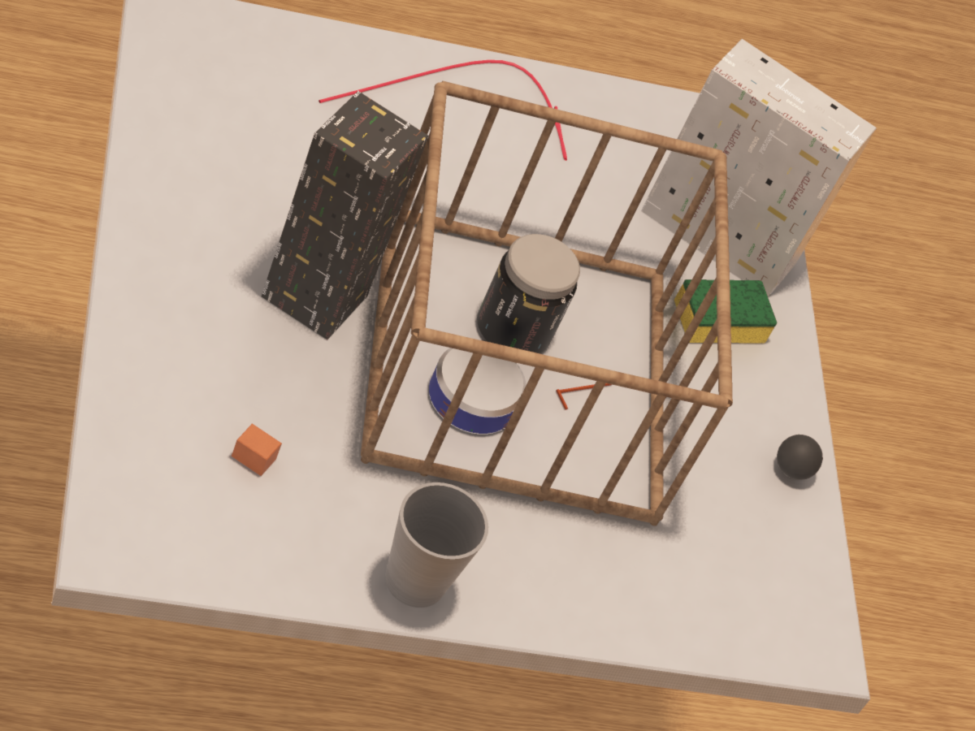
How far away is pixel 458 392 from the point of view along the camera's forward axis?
74.86 inches

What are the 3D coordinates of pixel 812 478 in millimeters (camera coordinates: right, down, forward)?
(306, 107, 2122)

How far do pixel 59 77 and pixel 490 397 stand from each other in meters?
1.564

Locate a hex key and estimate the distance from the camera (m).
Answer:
(573,389), 2.101 m

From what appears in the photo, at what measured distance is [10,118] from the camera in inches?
129.65

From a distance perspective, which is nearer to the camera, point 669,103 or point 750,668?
point 750,668

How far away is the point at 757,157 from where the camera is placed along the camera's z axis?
2.160m

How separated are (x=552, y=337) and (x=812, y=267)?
1.546 m

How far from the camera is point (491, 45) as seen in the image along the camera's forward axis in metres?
3.692

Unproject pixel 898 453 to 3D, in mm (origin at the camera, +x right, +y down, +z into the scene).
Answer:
(619, 133, 3386)

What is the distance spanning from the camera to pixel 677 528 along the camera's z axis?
203.8 centimetres

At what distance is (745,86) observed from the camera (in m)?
2.126

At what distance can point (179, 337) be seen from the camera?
2011mm

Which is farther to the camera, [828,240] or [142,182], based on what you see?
[828,240]

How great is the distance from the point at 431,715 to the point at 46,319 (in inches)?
30.27

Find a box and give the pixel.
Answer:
[765,160]

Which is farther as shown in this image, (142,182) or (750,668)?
(142,182)

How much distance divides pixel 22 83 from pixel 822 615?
1.773 metres

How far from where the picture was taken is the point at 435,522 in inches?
74.95
